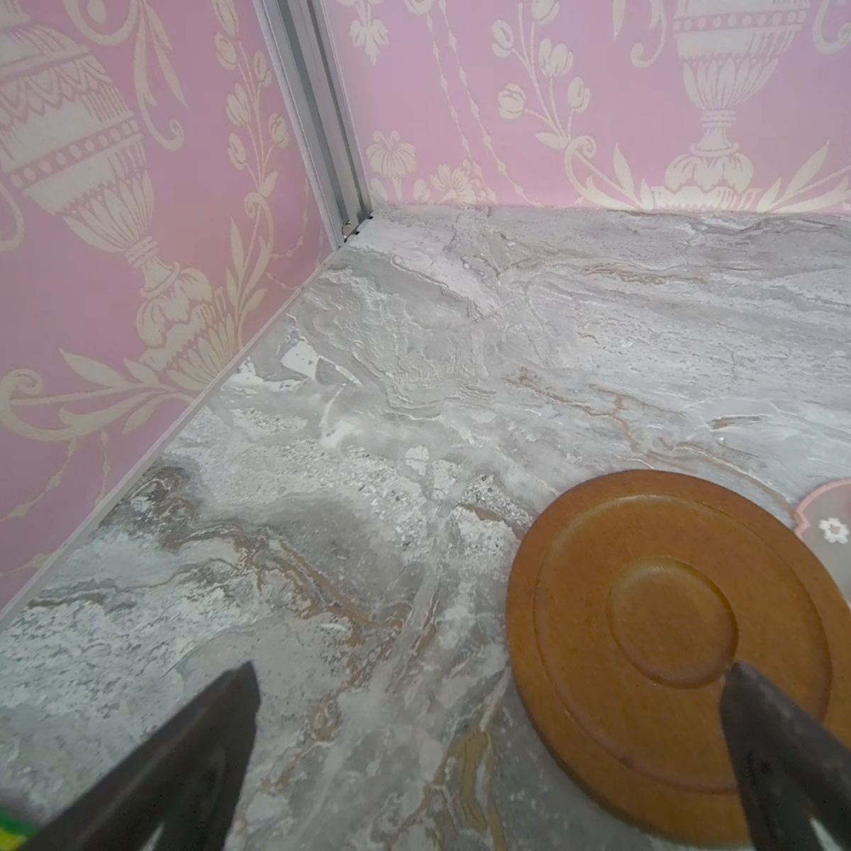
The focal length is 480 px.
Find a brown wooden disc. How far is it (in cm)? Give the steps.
Pixel: (661, 583)
Endpoints: (550, 747), (808, 549)
Size in the image = √((808 - 550)² + (747 - 549)²) = 325 px
True size ≈ 10.7 cm
Depth = focal length × true size / size in the image = 480 × 10.7 / 325 = 15.8 cm
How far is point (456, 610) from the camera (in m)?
0.173
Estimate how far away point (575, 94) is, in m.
0.371
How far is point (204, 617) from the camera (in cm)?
18.0
